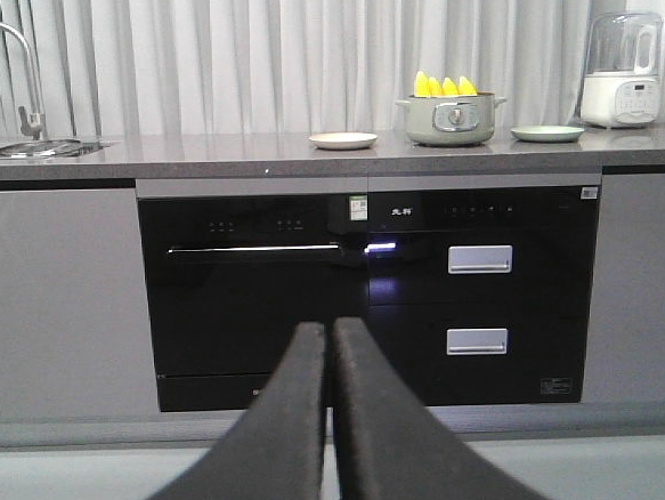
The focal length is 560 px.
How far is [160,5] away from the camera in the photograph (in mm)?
1897

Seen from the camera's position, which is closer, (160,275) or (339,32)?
(160,275)

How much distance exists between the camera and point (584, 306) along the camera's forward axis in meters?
1.535

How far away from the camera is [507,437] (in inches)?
65.33

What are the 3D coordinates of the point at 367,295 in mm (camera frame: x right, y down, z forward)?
(94, 119, 1513)

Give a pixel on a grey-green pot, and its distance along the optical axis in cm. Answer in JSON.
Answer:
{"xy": [451, 120], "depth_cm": 145.7}

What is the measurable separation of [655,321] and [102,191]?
147.8cm

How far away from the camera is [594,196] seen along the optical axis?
143.6cm

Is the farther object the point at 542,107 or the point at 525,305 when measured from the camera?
the point at 542,107

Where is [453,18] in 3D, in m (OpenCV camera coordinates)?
(0.409, -0.783, 1.887)

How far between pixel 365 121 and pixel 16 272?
3.842 feet

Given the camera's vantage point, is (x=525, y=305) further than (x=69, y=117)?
No

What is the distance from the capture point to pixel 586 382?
161.0cm

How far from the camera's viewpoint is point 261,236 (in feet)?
4.774

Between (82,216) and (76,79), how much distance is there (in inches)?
31.23

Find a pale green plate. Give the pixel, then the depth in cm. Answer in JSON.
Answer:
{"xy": [546, 134], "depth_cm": 152.1}

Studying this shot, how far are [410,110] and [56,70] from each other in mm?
1255

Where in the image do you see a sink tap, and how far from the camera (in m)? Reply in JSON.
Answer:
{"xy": [35, 119], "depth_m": 1.772}

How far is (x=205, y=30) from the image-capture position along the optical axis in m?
1.896

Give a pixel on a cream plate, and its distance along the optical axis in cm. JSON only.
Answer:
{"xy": [343, 140], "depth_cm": 161.5}

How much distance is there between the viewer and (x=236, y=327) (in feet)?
5.031
